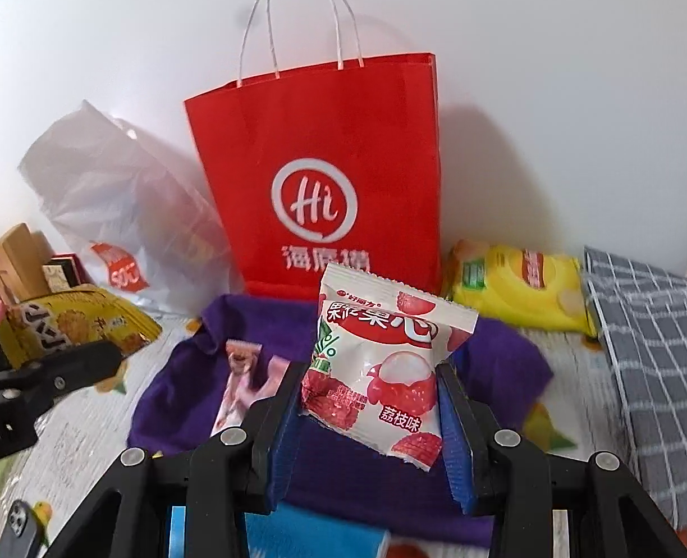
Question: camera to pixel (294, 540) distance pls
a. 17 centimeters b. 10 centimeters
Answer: a

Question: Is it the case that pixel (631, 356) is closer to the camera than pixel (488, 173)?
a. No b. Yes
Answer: b

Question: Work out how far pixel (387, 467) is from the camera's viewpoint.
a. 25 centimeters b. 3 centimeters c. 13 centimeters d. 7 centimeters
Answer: a

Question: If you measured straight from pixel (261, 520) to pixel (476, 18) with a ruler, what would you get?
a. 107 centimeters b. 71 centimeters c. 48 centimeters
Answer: c

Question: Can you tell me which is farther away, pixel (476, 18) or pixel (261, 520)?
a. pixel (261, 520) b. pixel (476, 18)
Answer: b

